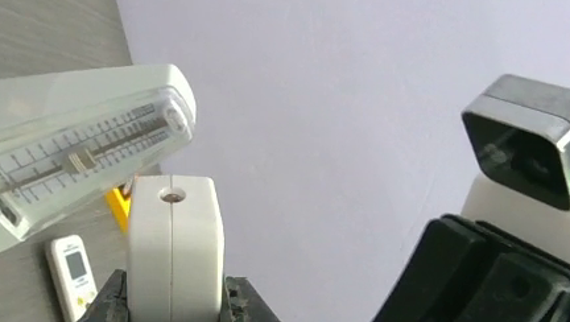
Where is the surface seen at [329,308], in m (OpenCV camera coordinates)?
(0.063, 0.220, 0.854)

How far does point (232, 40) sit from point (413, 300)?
69.5 cm

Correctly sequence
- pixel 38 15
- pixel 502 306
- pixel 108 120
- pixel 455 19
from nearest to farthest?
pixel 502 306
pixel 108 120
pixel 38 15
pixel 455 19

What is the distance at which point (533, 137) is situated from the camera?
212 millimetres

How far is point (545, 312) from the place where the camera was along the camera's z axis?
209 mm

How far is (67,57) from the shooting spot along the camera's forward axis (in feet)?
2.11

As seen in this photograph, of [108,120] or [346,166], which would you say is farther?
[346,166]

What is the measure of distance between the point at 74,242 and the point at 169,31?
47.5 centimetres

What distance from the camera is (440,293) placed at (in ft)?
0.75

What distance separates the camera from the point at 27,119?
0.32 m

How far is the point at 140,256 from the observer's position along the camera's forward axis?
0.351 ft

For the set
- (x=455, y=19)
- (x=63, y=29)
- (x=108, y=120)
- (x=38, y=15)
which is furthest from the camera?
(x=455, y=19)

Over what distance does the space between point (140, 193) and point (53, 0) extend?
2.010ft

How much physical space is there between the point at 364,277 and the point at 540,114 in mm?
663

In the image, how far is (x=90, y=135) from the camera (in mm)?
329

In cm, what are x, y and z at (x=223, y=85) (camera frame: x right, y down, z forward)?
(-9.6, -11.4, 87.4)

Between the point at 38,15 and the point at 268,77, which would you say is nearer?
the point at 38,15

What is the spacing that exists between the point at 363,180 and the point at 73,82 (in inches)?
22.27

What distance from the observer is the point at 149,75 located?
1.093ft

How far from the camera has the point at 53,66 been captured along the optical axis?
1.977 ft

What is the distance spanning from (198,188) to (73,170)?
238mm

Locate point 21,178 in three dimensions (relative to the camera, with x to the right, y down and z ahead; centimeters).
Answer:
(-16.5, 1.0, 33.6)

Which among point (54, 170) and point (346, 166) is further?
point (346, 166)
